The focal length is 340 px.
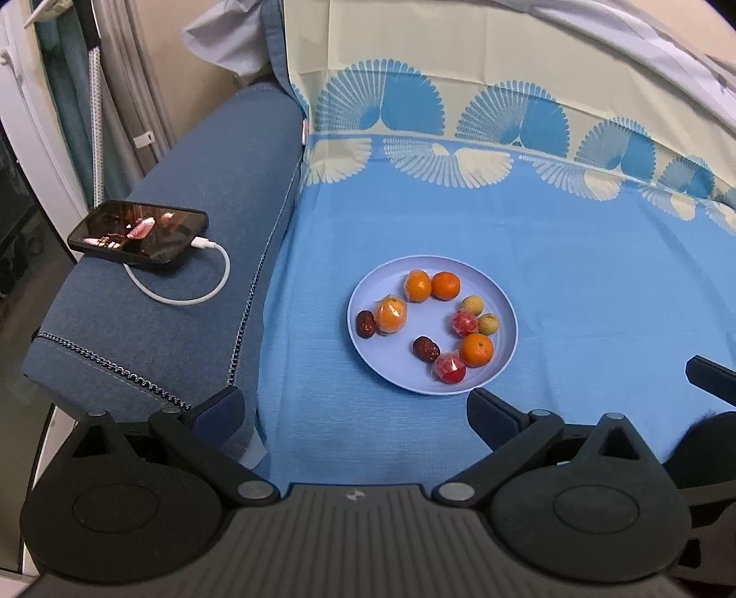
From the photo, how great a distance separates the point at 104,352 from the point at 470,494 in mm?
268

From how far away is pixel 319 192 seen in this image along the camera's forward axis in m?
0.586

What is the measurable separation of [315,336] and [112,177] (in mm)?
705

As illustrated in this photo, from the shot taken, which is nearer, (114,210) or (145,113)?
(114,210)

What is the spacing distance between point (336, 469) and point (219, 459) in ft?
0.859

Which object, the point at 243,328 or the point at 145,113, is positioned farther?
the point at 145,113

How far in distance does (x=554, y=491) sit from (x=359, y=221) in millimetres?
514

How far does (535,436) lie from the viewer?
7.9 cm

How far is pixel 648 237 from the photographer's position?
0.491m

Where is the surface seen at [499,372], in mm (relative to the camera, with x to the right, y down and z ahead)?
(148, 67, 336)

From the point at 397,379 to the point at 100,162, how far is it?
0.697 m

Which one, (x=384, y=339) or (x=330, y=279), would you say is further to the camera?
(x=330, y=279)

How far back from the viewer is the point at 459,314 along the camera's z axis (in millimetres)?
381

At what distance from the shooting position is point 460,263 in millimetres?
432

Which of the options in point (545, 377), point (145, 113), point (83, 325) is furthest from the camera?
point (145, 113)

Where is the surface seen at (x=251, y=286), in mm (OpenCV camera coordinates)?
(-126, -26, 391)

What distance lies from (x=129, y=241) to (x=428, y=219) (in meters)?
0.431

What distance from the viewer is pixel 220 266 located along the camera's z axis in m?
0.300

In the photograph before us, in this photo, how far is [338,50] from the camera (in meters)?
0.529

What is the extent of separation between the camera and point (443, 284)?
0.413m

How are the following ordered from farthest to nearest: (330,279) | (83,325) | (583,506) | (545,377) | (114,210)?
(330,279), (545,377), (114,210), (83,325), (583,506)

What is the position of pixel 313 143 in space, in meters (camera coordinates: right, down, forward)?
(-0.093, -0.336, 0.636)

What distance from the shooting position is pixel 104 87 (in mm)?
491
